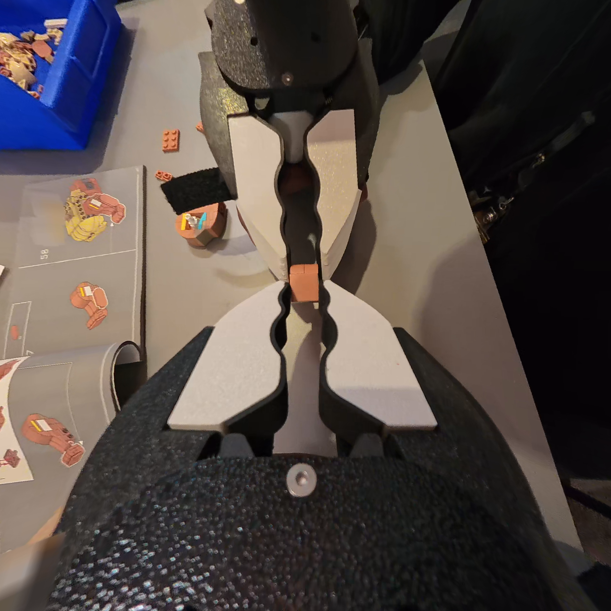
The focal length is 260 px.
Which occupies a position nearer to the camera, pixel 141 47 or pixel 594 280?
pixel 594 280

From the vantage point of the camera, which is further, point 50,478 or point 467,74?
point 467,74

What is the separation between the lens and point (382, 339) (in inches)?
3.49

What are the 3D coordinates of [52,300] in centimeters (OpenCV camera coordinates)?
(-22.9, -0.4, 23.2)

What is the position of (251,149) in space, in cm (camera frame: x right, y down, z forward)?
(-2.9, -8.4, 13.7)

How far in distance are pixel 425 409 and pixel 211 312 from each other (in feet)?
0.638

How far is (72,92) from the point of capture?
0.238 m

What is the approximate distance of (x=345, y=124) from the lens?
137 millimetres

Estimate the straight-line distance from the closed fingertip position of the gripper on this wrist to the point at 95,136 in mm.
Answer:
312

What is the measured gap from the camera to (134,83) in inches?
11.36

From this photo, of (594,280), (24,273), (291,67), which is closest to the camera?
(291,67)

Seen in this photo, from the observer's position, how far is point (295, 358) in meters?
0.209

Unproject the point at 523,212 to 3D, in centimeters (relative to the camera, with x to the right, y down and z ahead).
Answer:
(15.9, -6.8, 18.7)

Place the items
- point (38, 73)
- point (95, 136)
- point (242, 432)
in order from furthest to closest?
point (38, 73) → point (95, 136) → point (242, 432)

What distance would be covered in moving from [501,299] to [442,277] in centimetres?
5.5

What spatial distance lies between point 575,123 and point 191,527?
9.65 inches

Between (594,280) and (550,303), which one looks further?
(550,303)

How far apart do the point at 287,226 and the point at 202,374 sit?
0.187 m

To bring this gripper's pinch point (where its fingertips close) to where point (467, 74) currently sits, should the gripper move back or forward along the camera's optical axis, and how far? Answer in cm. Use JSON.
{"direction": "forward", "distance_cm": 7.4}

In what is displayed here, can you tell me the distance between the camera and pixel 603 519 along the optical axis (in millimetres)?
770

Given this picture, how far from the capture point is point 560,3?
142 millimetres

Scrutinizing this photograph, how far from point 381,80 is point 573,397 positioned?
33.0 centimetres

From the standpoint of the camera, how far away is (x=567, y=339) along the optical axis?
7.07 inches

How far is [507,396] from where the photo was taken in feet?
0.629

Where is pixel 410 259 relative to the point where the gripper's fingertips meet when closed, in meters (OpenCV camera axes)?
(0.091, -0.029, 0.078)

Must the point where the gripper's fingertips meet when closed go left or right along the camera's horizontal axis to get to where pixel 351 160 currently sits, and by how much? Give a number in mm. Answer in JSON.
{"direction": "right", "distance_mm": 26}

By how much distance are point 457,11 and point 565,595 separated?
0.451 metres
